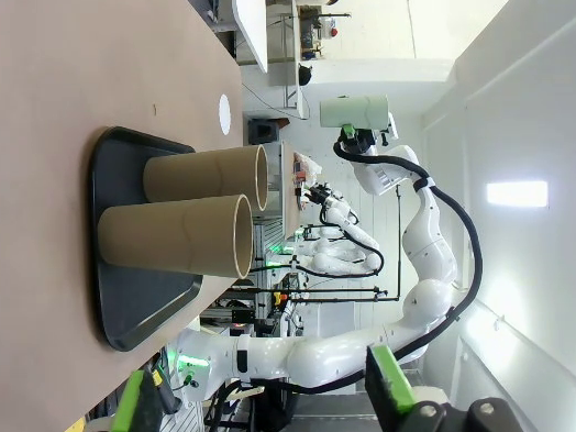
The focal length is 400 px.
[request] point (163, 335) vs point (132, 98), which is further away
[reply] point (163, 335)
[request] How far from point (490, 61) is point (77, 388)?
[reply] roughly 149.1 inches
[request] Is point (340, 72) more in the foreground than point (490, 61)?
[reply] no
